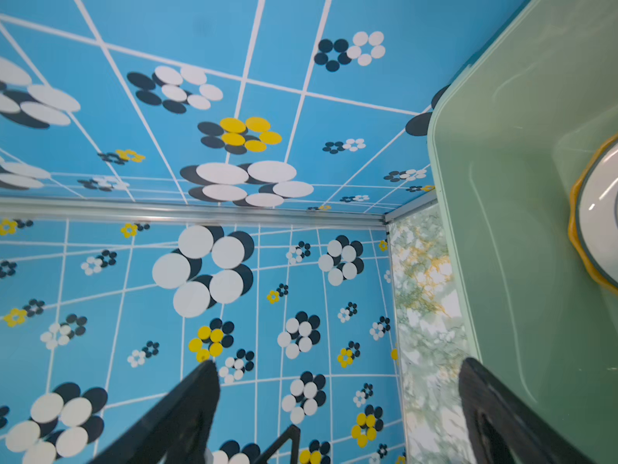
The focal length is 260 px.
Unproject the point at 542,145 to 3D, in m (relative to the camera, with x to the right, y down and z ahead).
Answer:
(0.306, -0.106, 0.305)

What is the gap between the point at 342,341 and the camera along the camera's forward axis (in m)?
0.725

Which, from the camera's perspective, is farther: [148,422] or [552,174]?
[552,174]

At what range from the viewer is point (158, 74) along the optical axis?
0.286 m

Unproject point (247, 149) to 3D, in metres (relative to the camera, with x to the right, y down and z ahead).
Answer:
(-0.095, -0.126, 0.427)

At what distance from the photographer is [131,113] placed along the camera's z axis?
1.140 ft

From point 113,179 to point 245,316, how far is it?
0.390 m

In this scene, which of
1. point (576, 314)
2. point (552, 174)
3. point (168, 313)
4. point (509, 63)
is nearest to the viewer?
point (509, 63)

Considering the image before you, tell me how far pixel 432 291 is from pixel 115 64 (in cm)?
61.0

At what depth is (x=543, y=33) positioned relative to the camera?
191mm

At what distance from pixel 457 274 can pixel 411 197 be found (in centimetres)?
42.7

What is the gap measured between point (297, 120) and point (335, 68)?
0.324 feet

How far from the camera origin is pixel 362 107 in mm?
326

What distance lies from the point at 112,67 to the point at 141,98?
1.72 inches

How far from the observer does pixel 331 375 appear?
70.2cm

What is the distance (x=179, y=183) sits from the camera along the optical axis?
550 millimetres

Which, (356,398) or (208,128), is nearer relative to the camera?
(208,128)

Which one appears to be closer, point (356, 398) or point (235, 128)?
point (235, 128)

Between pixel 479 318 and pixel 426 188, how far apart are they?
1.317ft

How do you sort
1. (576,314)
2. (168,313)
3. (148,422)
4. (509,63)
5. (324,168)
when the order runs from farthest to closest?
1. (168,313)
2. (324,168)
3. (576,314)
4. (509,63)
5. (148,422)

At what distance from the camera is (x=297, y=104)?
1.066 feet

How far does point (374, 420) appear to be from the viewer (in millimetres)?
708

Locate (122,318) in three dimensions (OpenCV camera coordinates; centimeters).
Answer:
(-40.2, 17.5, 62.0)
